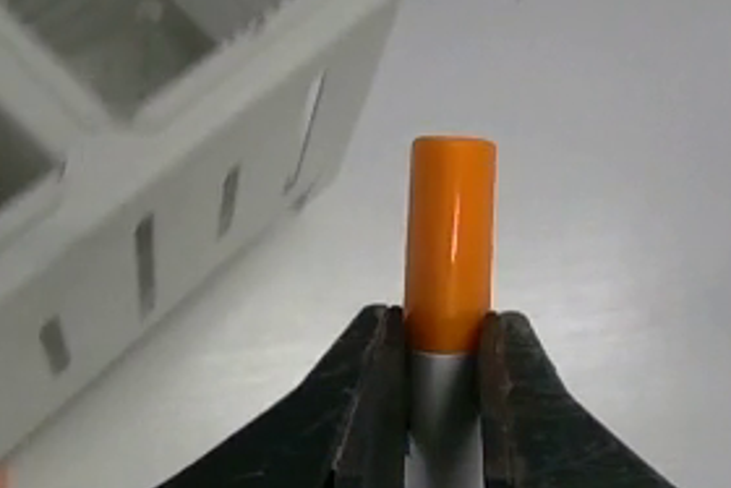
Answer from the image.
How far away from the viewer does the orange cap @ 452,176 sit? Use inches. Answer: 5.6 in
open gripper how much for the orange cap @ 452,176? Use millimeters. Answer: 12 mm
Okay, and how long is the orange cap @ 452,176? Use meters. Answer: 0.029 m
